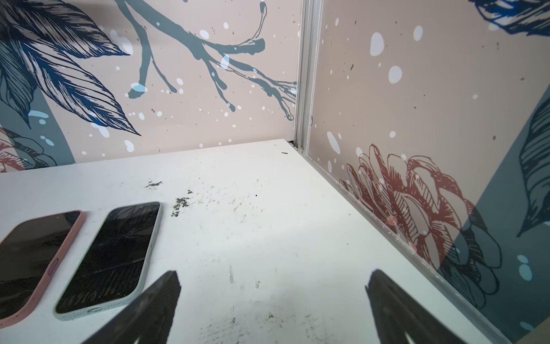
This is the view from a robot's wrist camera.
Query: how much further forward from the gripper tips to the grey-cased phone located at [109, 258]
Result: Around 0.10 m to go.
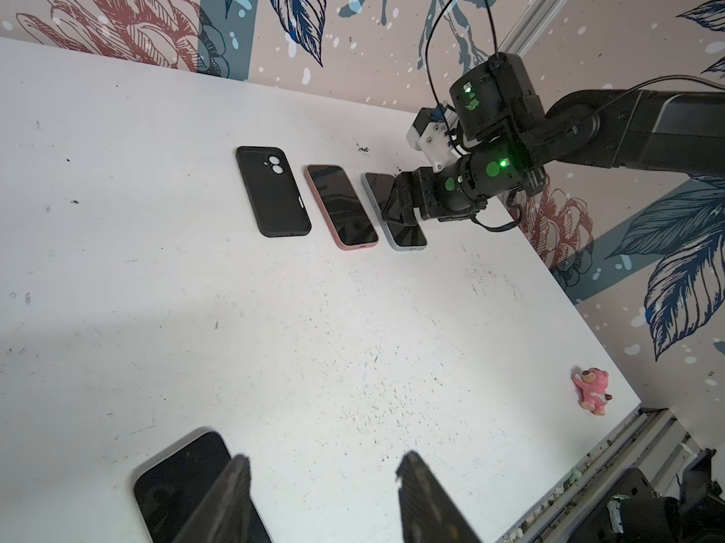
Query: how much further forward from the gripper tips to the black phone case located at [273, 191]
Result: Around 0.40 m to go.
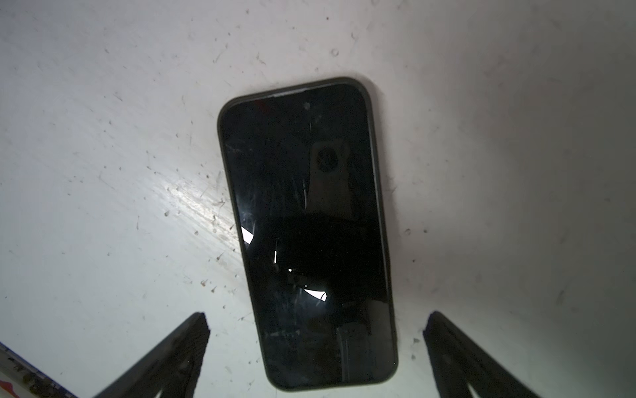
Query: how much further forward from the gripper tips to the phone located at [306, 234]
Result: Around 0.03 m to go.
